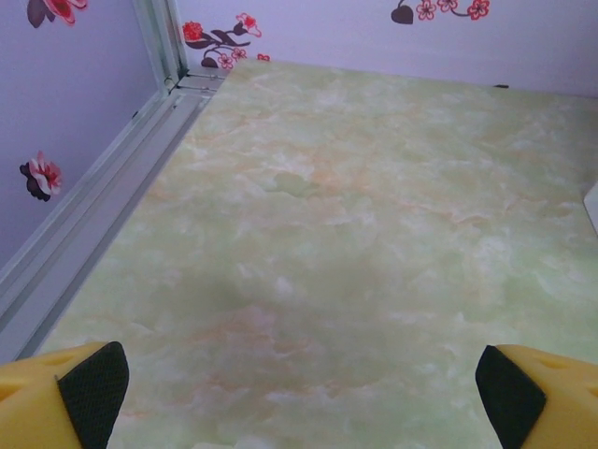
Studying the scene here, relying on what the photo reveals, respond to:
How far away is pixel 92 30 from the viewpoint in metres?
0.351

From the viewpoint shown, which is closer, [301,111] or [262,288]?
[262,288]

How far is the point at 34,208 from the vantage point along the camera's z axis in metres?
0.322

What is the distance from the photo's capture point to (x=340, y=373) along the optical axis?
0.688ft

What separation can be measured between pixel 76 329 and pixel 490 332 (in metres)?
0.257

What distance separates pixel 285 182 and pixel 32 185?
22.2 centimetres

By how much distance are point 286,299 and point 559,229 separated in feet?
0.716

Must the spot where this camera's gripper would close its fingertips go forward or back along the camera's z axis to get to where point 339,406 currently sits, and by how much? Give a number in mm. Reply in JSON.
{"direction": "forward", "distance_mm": 103}

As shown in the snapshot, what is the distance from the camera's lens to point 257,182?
312mm

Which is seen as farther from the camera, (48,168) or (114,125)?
(114,125)

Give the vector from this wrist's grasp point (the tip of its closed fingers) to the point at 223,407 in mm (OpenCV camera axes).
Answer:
(-42, 69, 102)

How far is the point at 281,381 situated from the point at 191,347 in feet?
0.190

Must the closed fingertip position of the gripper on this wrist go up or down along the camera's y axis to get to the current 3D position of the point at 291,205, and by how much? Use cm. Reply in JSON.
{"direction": "up", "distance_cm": 4.5}

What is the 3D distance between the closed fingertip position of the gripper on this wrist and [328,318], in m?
0.141

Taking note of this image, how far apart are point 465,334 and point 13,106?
1.222ft

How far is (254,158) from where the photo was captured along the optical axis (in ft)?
1.088

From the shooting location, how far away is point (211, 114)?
377 mm

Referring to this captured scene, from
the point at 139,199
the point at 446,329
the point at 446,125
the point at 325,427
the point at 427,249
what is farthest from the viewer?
the point at 446,125

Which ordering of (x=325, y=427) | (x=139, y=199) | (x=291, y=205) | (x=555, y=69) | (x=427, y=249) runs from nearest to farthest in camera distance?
(x=325, y=427) → (x=427, y=249) → (x=291, y=205) → (x=139, y=199) → (x=555, y=69)

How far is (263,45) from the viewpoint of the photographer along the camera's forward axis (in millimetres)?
444

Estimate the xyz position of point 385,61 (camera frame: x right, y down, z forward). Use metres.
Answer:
(0.101, -0.191, 0.428)

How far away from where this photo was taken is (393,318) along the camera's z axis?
0.232 metres

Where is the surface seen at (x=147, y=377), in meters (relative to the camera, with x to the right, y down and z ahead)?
(-0.086, 0.087, 0.206)

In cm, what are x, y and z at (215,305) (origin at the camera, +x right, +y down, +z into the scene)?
(-5.4, 5.2, 23.6)

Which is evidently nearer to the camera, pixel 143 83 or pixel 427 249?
pixel 427 249

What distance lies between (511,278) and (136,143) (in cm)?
36.7

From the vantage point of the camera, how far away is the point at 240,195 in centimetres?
30.1
